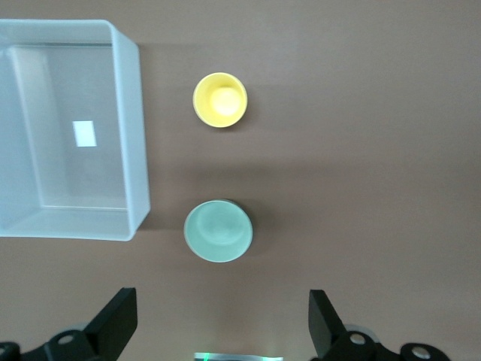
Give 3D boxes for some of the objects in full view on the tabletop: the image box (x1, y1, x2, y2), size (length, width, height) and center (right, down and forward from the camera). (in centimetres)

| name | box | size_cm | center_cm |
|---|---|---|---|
| yellow cup | [193, 72, 247, 128] | [8.3, 7.8, 5.6] | [-3.1, -12.8, 47.4] |

